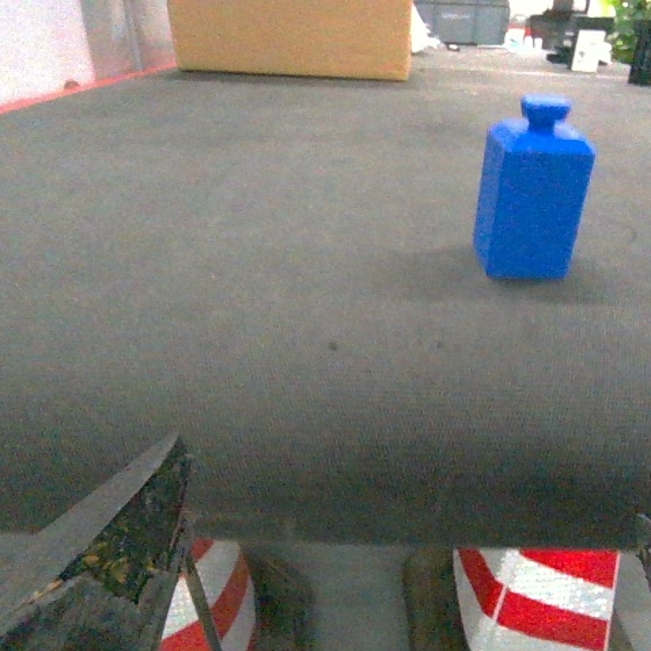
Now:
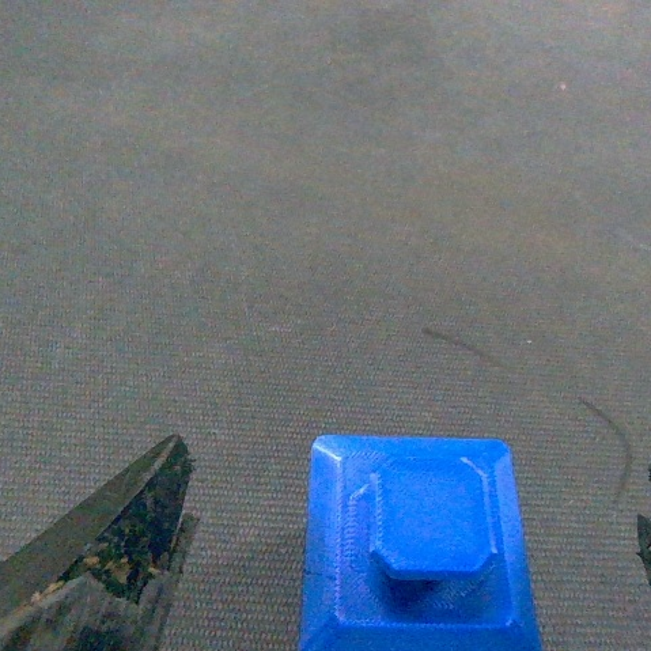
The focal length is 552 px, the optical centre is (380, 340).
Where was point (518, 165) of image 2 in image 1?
hidden
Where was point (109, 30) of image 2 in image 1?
[283, 126]
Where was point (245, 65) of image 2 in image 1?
[370, 135]
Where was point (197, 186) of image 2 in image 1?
[368, 165]
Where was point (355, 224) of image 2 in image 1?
[464, 173]
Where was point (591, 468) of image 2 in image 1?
[627, 229]
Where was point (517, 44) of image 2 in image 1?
hidden
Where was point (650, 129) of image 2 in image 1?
[629, 152]
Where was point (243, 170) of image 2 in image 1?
[390, 161]
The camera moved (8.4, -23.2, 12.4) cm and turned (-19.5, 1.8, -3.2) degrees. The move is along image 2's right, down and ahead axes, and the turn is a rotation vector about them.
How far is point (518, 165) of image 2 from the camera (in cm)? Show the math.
In image 1: hidden, so can't triangulate
Estimated depth ~ 33.1 cm
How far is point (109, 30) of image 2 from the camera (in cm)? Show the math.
In image 1: (283, 126)
Lens distortion: small
Without the rotation = (283, 126) rotated by (19.5, -1.8, 3.2) degrees = (261, -145)
Shift in y = -145 - 30 = -175 px
Pixels from centre = -145 - 340 = -485 px
Depth = (focal length * move down - pixels from centre * move ahead) / shift = (552 * (-23.2) - (-485) * 12.4) / (-175) = (-12806.4 - (-6014)) / (-175) = -6792.4 / (-175) = 38.8 cm
